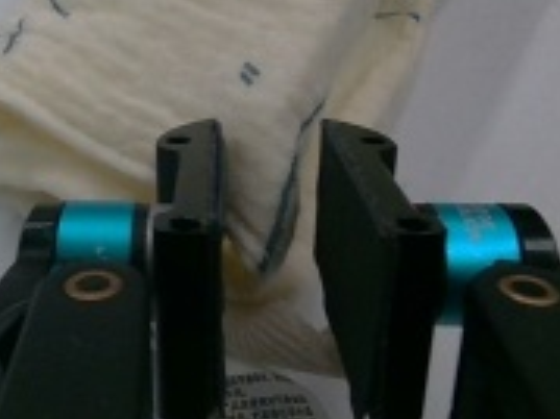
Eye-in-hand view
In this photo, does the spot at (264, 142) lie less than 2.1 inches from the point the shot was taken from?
No
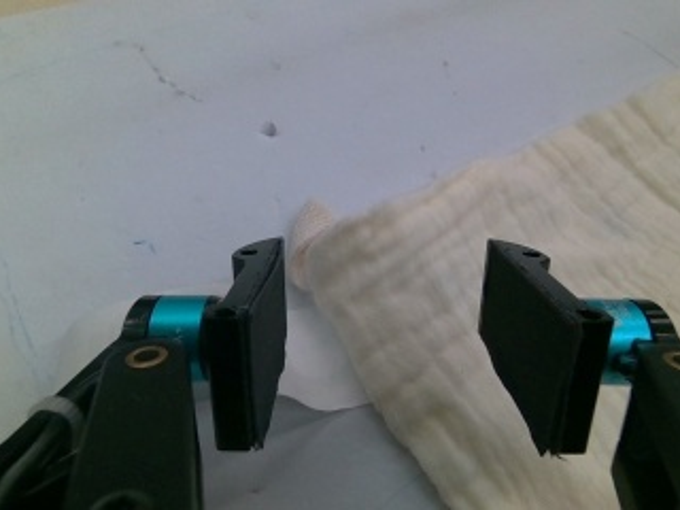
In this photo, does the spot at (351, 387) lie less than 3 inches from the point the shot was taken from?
No
